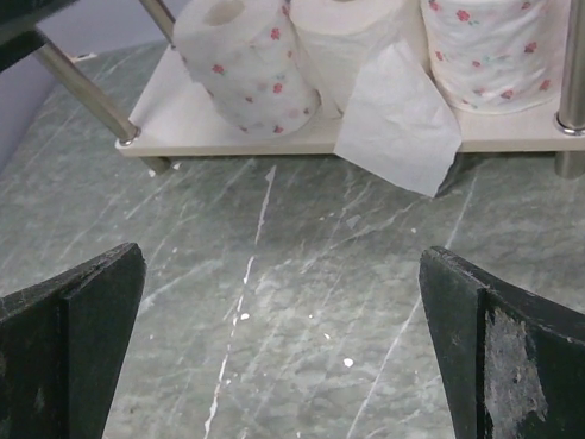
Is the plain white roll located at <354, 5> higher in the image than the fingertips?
yes

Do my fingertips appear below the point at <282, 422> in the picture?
no

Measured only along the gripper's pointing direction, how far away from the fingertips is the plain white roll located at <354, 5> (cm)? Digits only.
26.6

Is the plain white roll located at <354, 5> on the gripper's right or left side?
right

